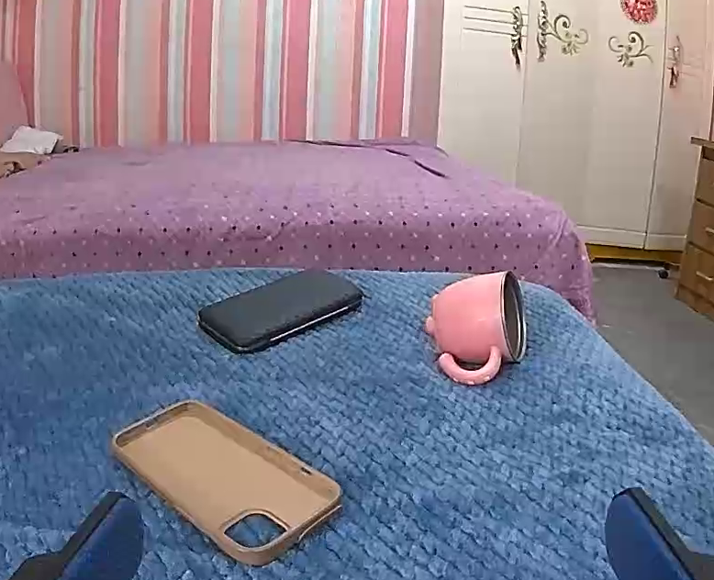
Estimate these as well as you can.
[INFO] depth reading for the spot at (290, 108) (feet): 9.7
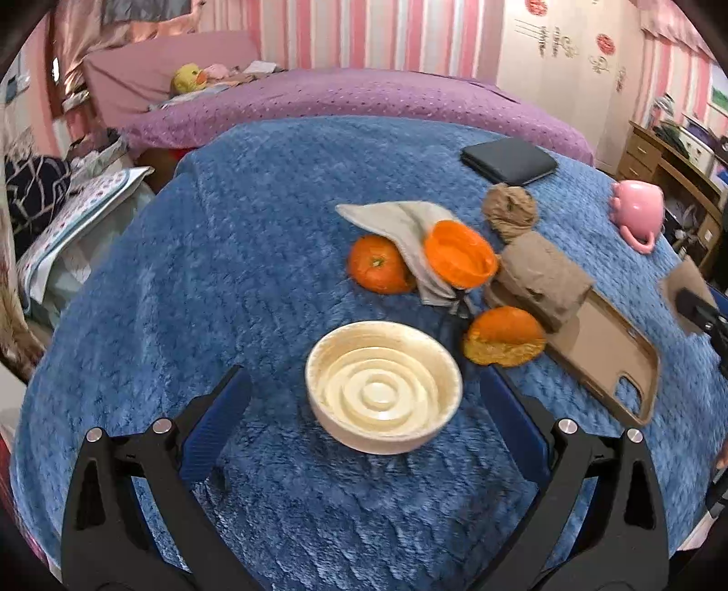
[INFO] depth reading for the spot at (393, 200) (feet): 0.7
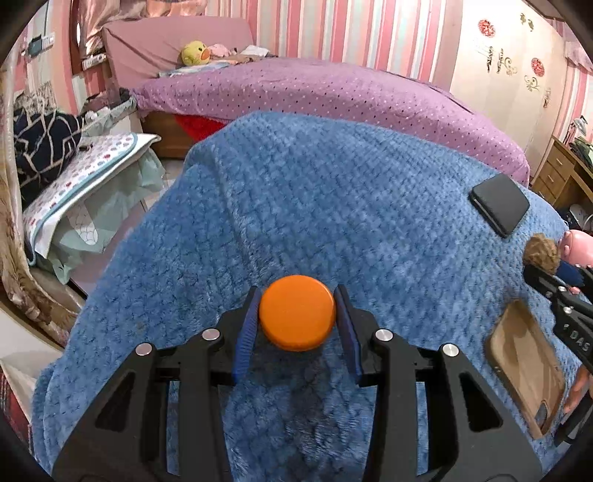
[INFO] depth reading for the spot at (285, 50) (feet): 6.7
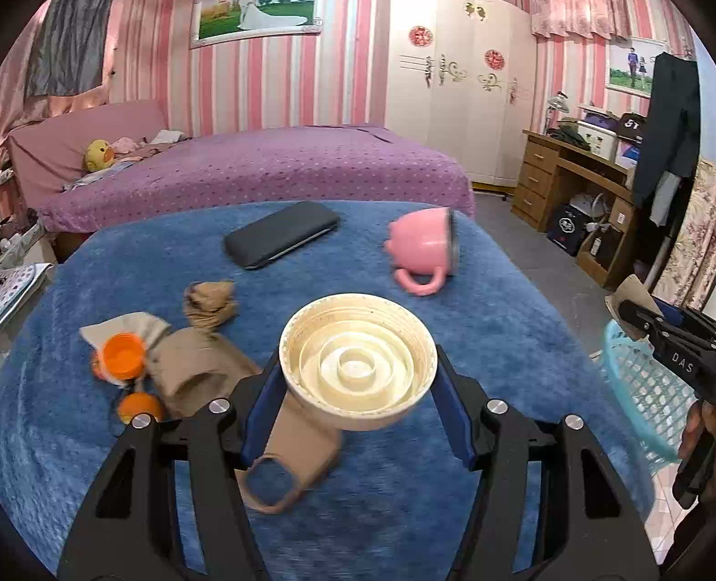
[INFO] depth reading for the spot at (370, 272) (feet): 1.0
